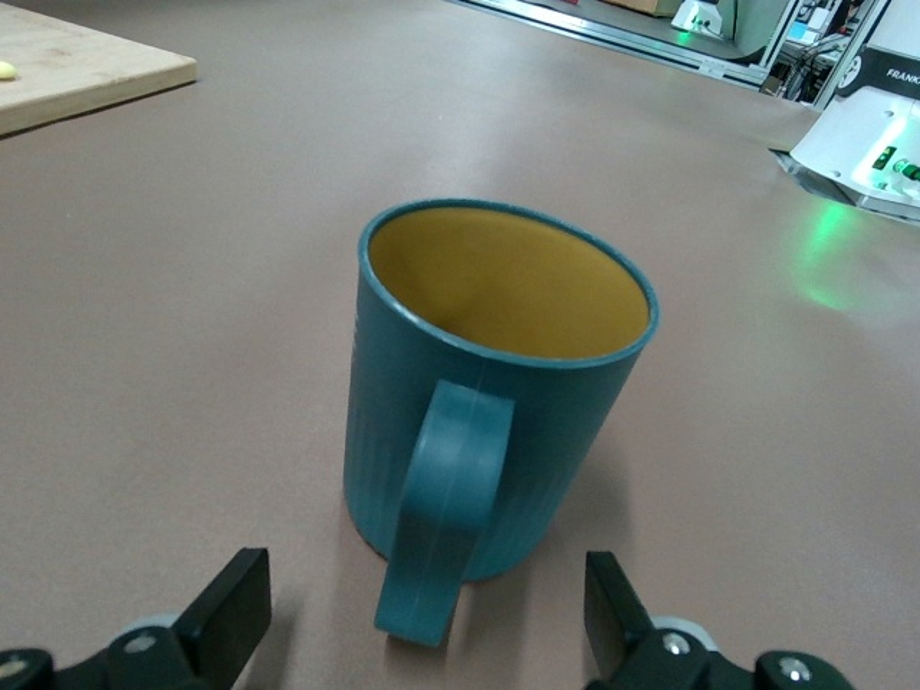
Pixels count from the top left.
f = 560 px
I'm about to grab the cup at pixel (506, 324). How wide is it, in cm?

6.9cm.

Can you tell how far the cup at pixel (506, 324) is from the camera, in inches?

7.8in.

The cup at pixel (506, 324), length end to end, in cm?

11.7cm.

